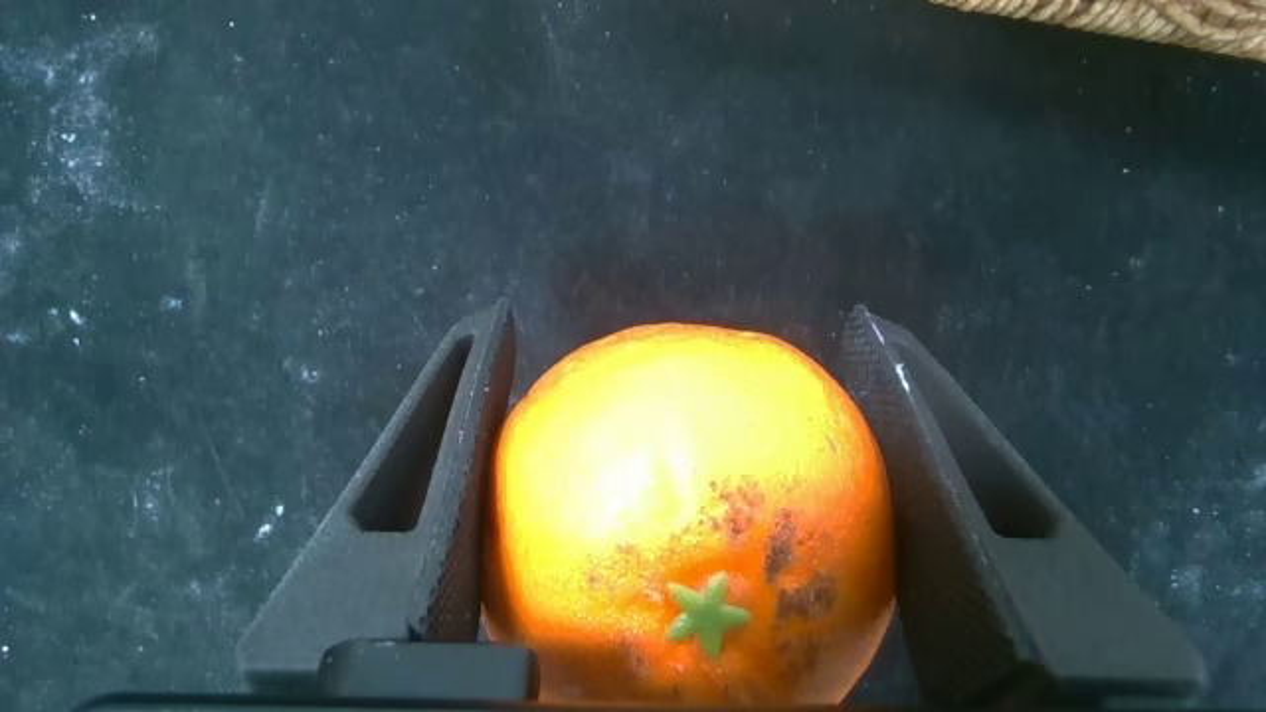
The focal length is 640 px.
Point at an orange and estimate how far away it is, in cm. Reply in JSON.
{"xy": [687, 552], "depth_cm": 8.4}
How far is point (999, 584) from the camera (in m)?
0.08
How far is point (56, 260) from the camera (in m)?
0.15
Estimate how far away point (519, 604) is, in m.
0.09
